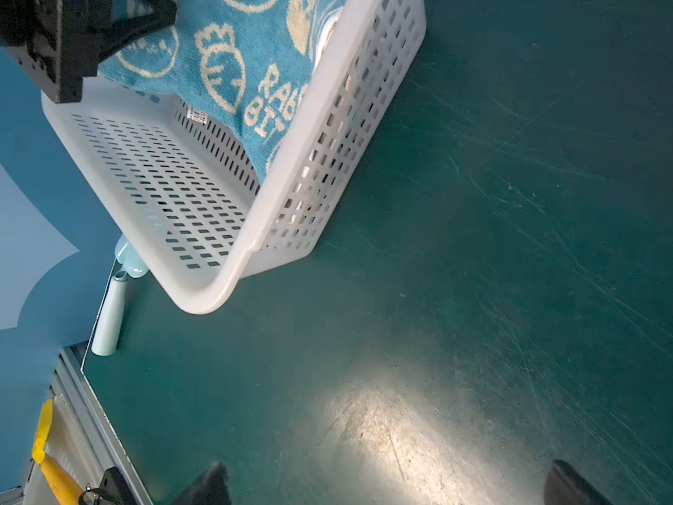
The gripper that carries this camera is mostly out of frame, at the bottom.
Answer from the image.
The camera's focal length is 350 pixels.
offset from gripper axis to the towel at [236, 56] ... 0.11 meters to the left; 0.12 meters up
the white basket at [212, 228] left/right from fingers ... 0.12 meters to the left
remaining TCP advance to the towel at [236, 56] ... 0.27 meters
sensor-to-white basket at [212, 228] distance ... 0.27 meters
